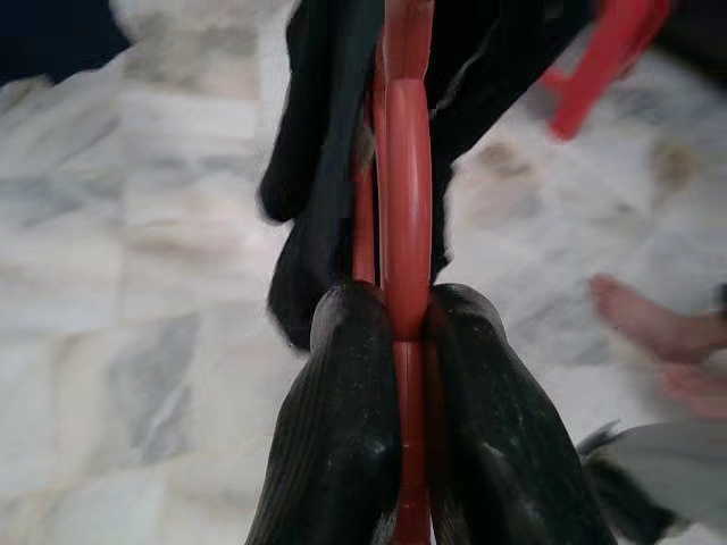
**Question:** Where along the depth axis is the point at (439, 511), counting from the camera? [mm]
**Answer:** 67

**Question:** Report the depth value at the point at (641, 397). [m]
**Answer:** 0.856

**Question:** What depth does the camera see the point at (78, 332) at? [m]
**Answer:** 0.807

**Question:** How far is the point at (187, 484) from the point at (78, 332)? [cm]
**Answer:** 33.8

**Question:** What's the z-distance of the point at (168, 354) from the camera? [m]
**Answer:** 0.796

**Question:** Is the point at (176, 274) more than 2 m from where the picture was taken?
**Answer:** Nope.

